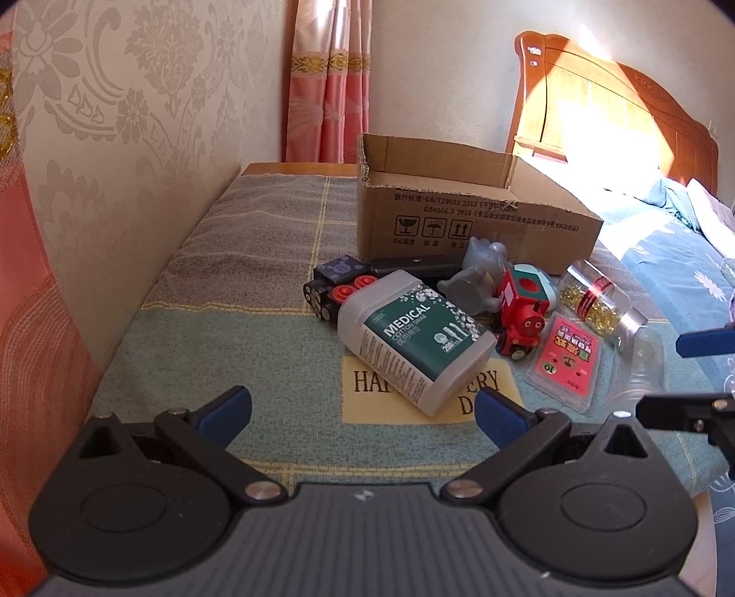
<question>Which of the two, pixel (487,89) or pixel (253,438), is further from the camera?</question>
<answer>pixel (487,89)</answer>
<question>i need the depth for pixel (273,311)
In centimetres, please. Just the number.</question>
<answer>25.9</answer>
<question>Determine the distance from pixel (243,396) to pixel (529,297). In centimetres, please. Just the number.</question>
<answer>19.2</answer>
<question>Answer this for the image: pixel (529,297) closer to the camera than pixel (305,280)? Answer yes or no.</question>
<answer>Yes</answer>
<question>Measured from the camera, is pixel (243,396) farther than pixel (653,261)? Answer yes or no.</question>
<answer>No</answer>
